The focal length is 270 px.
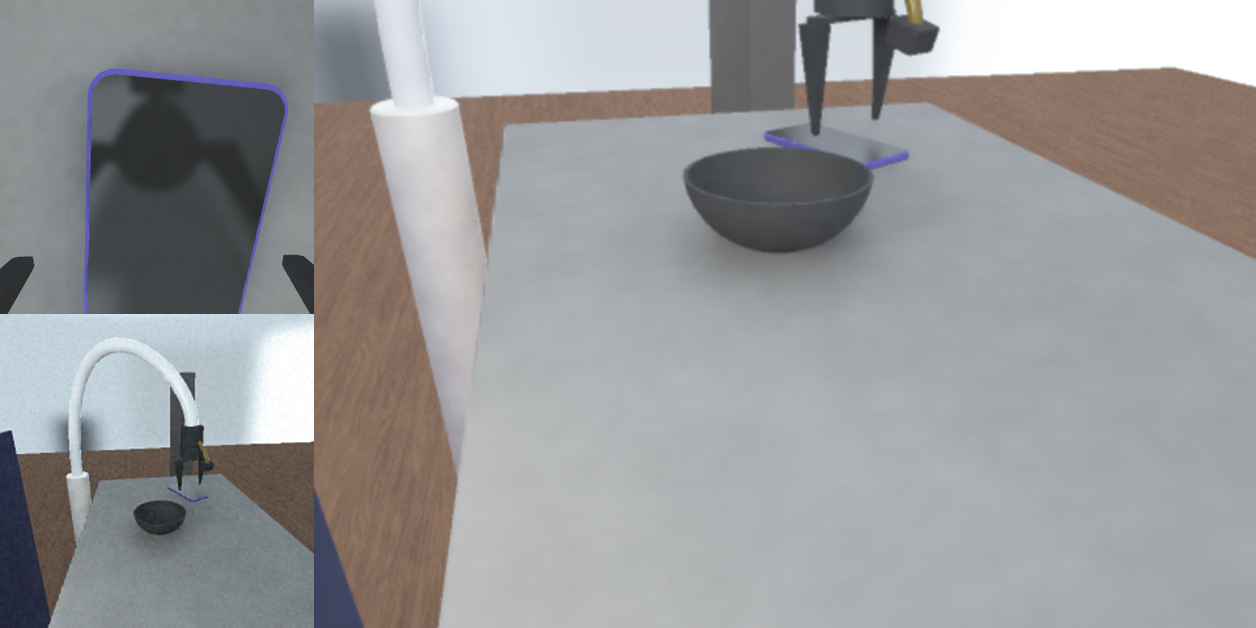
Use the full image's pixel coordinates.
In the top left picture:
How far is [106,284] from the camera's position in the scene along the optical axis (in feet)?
0.387

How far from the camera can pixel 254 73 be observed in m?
0.100

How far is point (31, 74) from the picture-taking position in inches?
3.93

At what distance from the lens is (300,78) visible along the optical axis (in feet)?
0.329

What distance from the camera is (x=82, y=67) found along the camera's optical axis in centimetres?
9.9

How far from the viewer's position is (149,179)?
0.339 feet

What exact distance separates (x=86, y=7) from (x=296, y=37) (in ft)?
0.246

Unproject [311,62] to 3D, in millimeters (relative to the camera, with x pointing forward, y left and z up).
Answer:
(99, -57, 35)

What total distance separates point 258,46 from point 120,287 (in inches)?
4.44

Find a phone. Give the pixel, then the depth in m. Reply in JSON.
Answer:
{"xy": [176, 190], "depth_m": 0.105}

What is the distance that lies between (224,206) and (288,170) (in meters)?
0.032

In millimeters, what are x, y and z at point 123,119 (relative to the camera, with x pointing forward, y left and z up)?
(97, 12, 13)

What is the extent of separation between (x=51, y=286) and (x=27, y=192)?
0.161 feet

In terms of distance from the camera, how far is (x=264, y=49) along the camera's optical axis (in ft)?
0.319

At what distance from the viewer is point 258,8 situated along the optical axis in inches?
3.68
